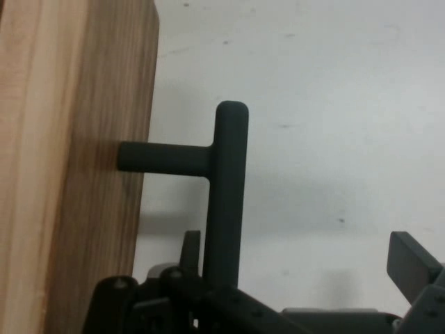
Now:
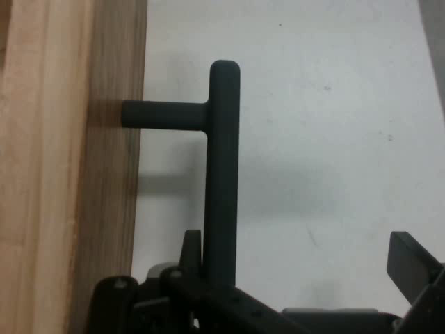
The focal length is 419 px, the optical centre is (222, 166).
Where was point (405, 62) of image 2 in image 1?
out of view
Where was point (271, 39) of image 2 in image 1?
out of view
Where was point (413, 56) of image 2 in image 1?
out of view
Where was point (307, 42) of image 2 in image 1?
out of view
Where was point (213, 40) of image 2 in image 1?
out of view
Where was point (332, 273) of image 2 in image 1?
out of view
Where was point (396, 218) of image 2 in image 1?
out of view
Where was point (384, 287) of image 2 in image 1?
out of view
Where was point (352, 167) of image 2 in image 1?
out of view
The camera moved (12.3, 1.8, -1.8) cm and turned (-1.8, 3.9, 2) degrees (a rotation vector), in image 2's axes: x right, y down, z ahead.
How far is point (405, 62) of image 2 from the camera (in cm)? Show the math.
In image 1: out of view, so can't triangulate
Estimated depth ≈ 28.4 cm
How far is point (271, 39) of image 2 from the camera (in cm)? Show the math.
In image 1: out of view, so can't triangulate
Estimated depth ≈ 28.6 cm
